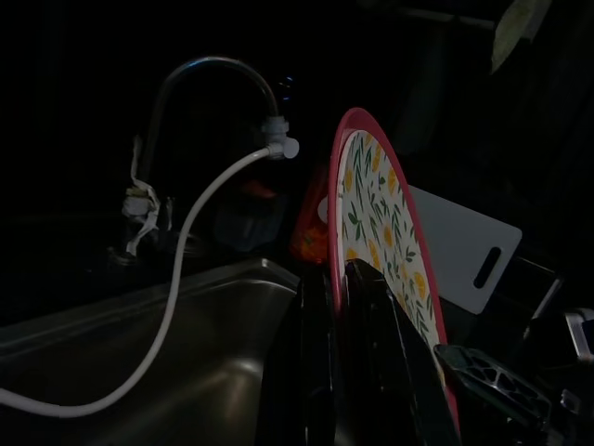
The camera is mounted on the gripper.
**Question:** What's the distance to pixel <72, 330> from the camera position?
A: 0.407 meters
B: 0.246 meters
C: 1.109 meters
D: 0.672 meters
**Answer:** A

**Question:** Work out how far pixel <396, 174> is from the camera's viewpoint.
A: 0.231 meters
B: 0.435 meters
C: 0.820 meters
**Answer:** A

**Question:** Report the depth difference of pixel <417, 142> with respect to pixel <176, 242>.
A: 0.329 meters
B: 0.205 meters
**Answer:** A

**Question:** From this vantage point, how far off is pixel <480, 159>?
A: 1.426 meters
B: 0.826 meters
C: 2.463 meters
D: 0.478 meters
**Answer:** B

**Question:** Can you tell me whether pixel <266, 260> or pixel <65, 374> is closer to the camera?
A: pixel <65, 374>
B: pixel <266, 260>
**Answer:** A

